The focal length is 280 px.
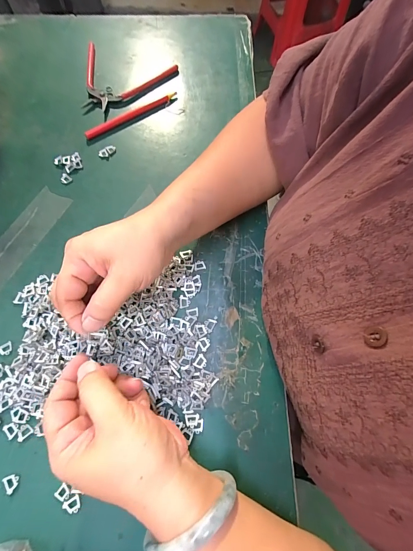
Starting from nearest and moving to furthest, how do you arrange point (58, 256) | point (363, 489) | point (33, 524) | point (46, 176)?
1. point (363, 489)
2. point (33, 524)
3. point (58, 256)
4. point (46, 176)

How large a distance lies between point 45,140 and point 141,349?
1.010ft

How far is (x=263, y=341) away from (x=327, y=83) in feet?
0.749

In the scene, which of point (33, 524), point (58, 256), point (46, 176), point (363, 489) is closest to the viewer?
point (363, 489)

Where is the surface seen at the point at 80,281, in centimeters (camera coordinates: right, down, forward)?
(-9.6, 0.5, 21.1)

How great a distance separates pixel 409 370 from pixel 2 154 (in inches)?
18.60

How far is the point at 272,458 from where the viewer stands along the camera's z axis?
24.0 cm

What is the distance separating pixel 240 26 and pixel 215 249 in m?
0.411

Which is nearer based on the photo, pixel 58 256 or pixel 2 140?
pixel 58 256

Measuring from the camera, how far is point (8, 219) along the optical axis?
0.327m

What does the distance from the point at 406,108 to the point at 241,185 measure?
13.7cm

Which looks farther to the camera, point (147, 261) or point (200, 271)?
point (200, 271)

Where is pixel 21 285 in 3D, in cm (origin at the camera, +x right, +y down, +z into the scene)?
(-19.8, 1.1, 29.6)

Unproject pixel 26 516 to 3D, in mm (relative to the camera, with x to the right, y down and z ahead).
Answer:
(-148, 197, 226)

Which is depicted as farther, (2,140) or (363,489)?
(2,140)

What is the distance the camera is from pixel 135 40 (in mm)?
433

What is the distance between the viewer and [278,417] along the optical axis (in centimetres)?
25.1

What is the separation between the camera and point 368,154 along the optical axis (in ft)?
0.591

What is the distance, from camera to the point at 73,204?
33.5 cm

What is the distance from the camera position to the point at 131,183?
34.6cm

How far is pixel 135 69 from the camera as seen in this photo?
42.0 centimetres

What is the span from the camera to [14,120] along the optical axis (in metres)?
0.379

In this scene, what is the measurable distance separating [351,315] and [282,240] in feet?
0.273
